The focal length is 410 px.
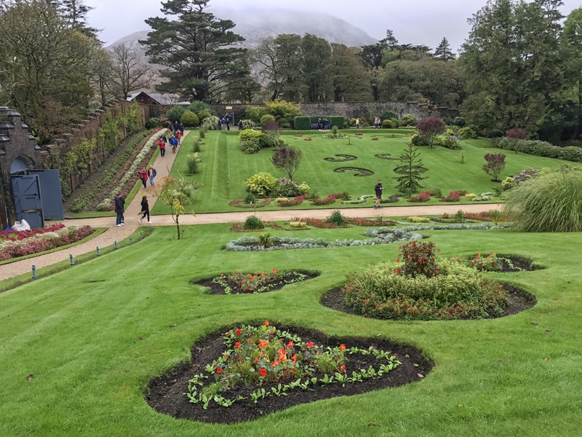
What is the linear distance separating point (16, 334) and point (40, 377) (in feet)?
5.97

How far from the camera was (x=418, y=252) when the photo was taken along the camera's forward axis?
6582 mm

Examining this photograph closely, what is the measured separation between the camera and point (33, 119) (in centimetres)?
2839

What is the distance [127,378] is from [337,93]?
64768mm

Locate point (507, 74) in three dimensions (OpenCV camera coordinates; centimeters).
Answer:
(2351, -1561, 4475)

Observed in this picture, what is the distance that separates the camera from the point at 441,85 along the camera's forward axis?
60.6m

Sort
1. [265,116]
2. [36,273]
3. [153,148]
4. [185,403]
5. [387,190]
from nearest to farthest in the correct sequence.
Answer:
[185,403]
[36,273]
[387,190]
[153,148]
[265,116]

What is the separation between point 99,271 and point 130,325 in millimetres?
4748

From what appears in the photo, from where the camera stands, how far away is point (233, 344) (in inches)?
214

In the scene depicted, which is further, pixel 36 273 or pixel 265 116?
pixel 265 116

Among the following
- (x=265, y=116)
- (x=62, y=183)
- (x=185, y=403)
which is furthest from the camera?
(x=265, y=116)

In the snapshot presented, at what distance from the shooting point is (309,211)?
67.5ft

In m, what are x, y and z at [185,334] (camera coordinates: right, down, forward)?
(-1.44, 1.58, 5.60)

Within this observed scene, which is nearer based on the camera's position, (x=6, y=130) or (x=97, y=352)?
(x=97, y=352)

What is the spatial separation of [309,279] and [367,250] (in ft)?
10.5

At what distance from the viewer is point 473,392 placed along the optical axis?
382 cm

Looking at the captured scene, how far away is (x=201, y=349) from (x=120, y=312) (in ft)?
6.51

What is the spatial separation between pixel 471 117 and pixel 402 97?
600 inches

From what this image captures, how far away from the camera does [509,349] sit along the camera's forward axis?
4621 mm

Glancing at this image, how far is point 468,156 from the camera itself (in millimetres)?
34312

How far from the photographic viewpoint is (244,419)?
3834mm

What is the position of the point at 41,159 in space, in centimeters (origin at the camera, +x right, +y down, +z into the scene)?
(-1188, -282, 1958)

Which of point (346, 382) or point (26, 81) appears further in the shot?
point (26, 81)
